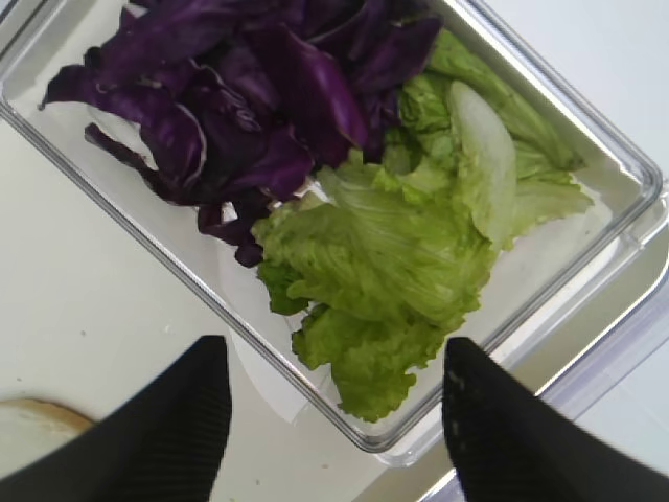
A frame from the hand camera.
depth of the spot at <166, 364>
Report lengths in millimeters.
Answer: ~236 millimeters
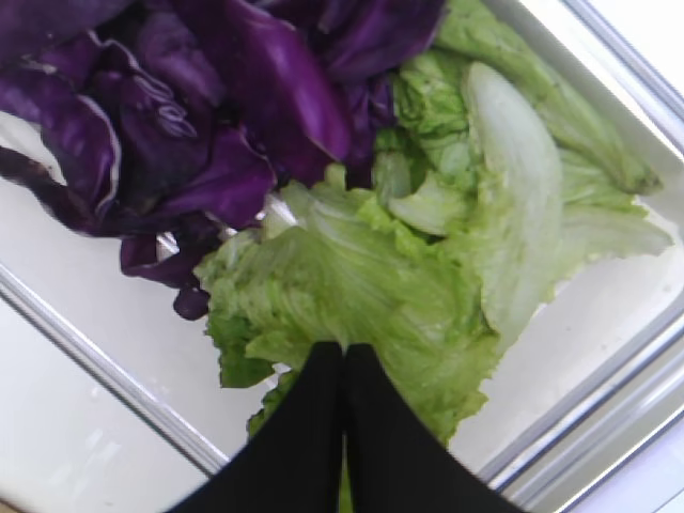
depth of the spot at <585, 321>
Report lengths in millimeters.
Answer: ~167 millimeters
